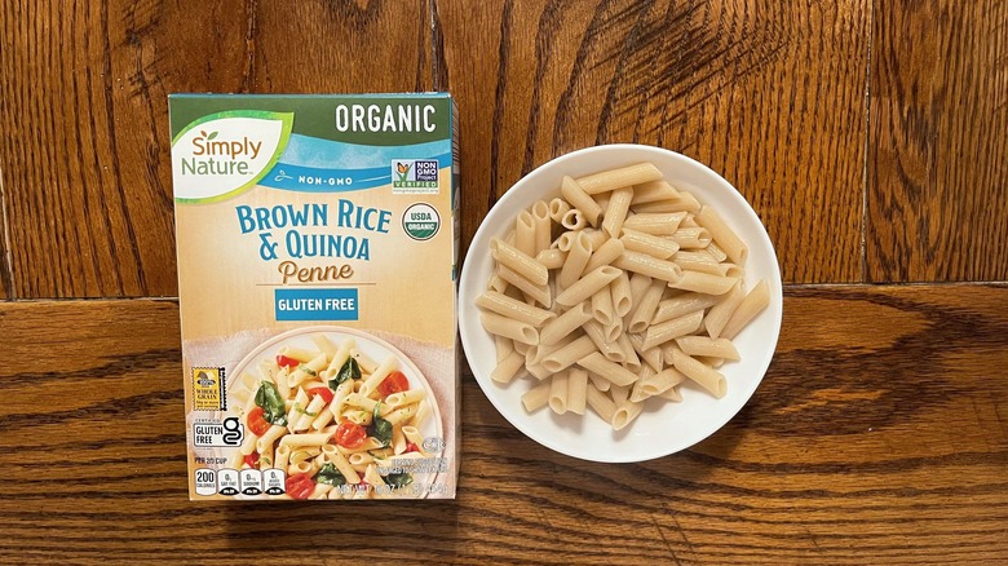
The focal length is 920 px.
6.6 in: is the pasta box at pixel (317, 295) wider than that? No.
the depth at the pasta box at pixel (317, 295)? 17.4 in.
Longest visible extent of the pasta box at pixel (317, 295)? 7.6 in.
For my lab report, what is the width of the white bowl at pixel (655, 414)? 6.2 in.
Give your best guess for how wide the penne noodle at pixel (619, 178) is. 0.3 in.
